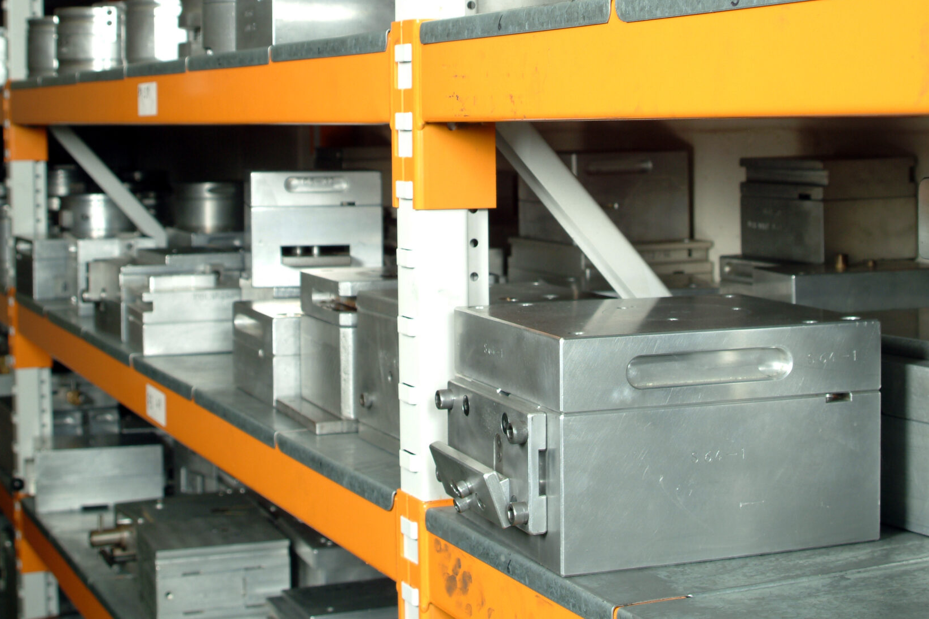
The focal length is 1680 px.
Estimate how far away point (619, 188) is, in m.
1.842
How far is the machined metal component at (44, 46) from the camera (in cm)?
279.9
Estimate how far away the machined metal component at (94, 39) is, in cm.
259.9
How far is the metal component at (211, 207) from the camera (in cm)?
255.1
